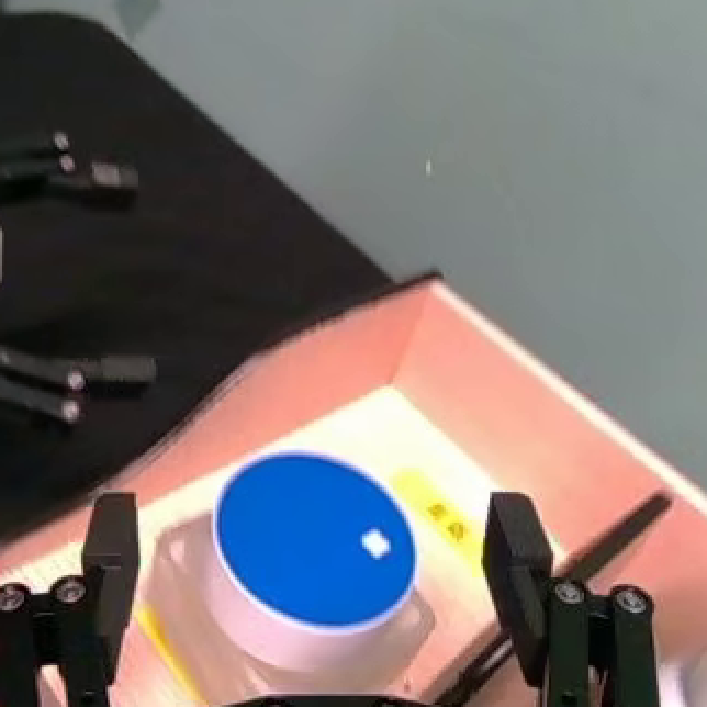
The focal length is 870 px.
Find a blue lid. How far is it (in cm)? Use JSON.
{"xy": [312, 536], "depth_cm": 21.7}
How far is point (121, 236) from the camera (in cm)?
54.3
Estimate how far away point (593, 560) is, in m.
0.240
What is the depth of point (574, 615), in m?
0.133
